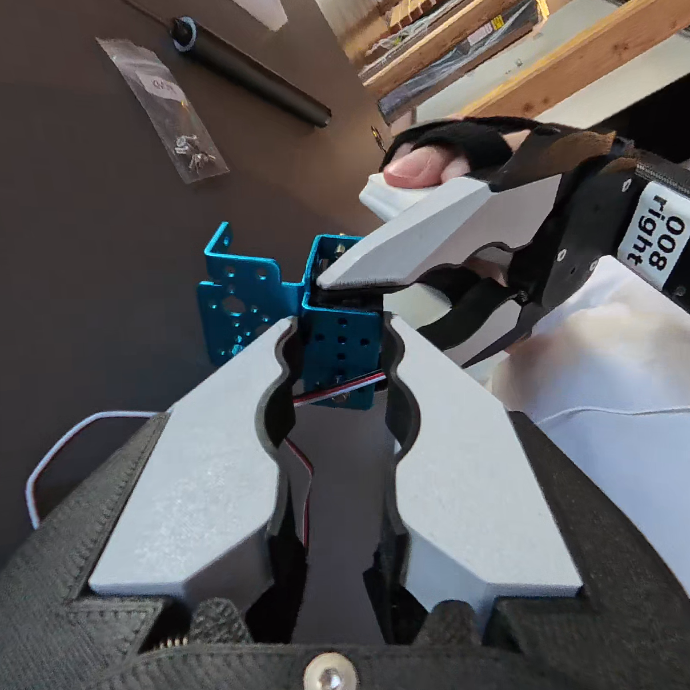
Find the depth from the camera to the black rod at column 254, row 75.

0.284m.

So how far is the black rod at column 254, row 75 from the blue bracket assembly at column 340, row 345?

0.220m.

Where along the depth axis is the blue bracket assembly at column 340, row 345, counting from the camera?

0.146m.

